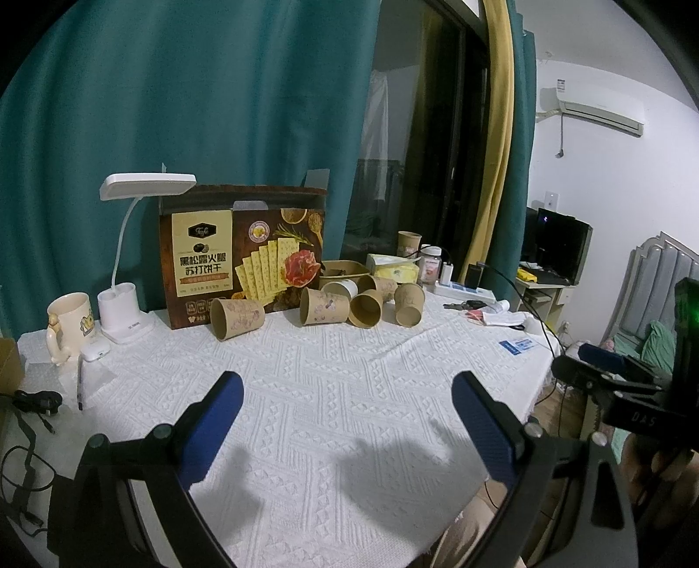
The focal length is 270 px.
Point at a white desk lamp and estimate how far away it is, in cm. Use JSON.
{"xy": [122, 320], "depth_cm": 37.8}
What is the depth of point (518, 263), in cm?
110.8
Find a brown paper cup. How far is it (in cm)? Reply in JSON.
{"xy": [234, 318], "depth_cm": 42.3}
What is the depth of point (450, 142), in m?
1.12
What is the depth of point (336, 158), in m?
0.59
